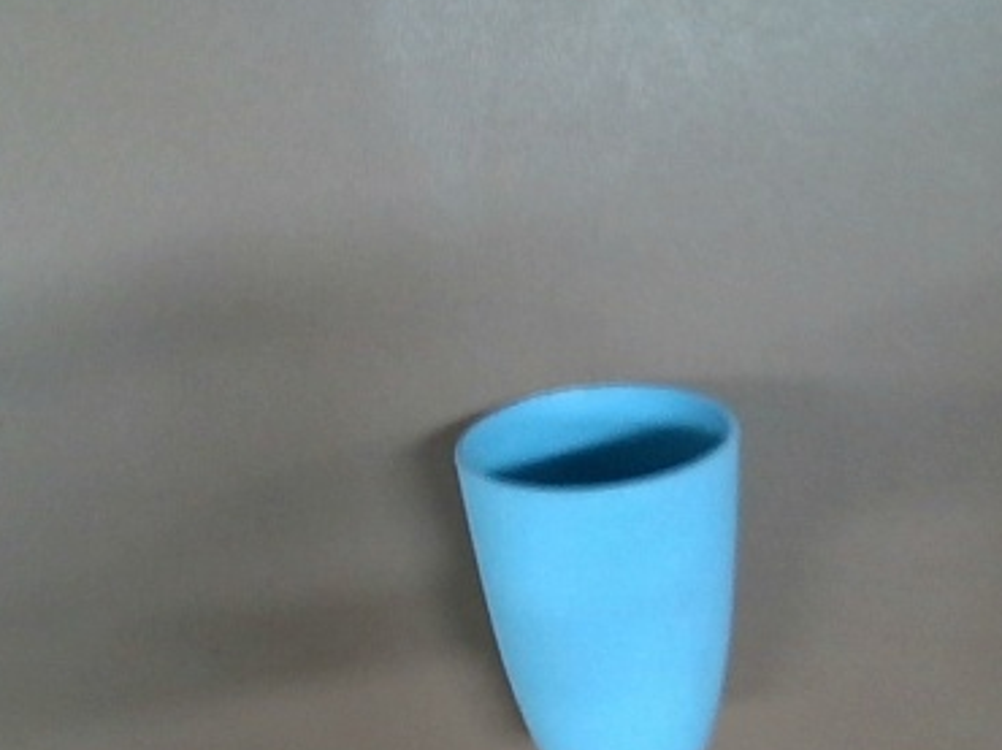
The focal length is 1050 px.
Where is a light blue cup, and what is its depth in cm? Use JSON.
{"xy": [594, 653], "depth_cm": 29.0}
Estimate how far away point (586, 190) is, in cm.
29.4
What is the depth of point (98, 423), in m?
0.316
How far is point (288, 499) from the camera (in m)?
0.325
